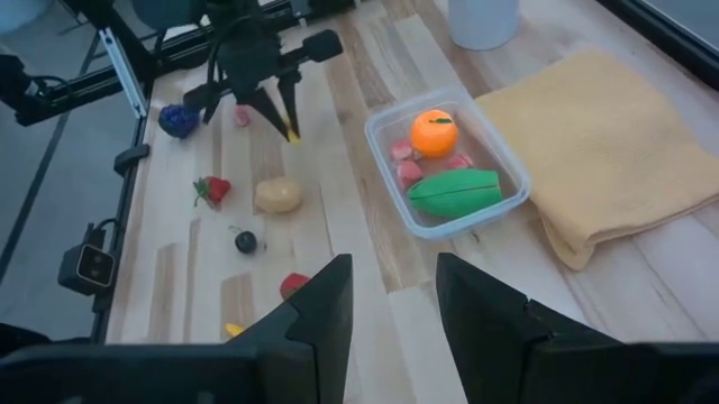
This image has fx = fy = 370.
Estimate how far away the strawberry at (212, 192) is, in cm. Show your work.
Real size ≈ 4.1 cm
Edge pixels: (212, 176), (212, 207)
Size in pixels = 207 − 176 = 31 px
Distance from the camera = focal length × real size / size in pixels = 370 × 4.1 / 31 = 48.9 cm
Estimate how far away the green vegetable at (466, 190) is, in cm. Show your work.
Real size ≈ 8.6 cm
Edge pixels: (410, 201), (499, 185)
Size in pixels = √((499 − 410)² + (201 − 185)²) = 90 px
Distance from the camera = focal length × real size / size in pixels = 370 × 8.6 / 90 = 35.4 cm
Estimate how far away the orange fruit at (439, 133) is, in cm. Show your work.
Real size ≈ 5.1 cm
Edge pixels: (410, 133), (457, 133)
Size in pixels = 457 − 410 = 47 px
Distance from the camera = focal length × real size / size in pixels = 370 × 5.1 / 47 = 40.1 cm
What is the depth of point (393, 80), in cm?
52.9
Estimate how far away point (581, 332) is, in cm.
6.0
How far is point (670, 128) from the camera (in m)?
0.36
